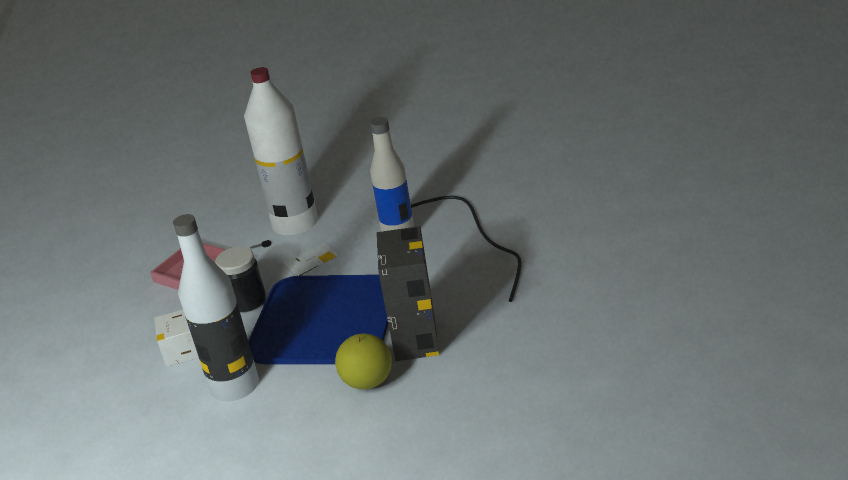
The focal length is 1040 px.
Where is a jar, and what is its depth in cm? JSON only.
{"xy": [243, 277], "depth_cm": 168.9}
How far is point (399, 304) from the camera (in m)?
1.52
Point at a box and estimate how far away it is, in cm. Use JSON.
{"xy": [174, 338], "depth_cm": 161.6}
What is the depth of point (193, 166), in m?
2.18
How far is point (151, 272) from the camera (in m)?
1.83
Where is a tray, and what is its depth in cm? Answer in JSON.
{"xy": [316, 318], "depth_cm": 168.9}
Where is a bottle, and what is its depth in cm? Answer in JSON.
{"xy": [279, 157], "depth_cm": 182.2}
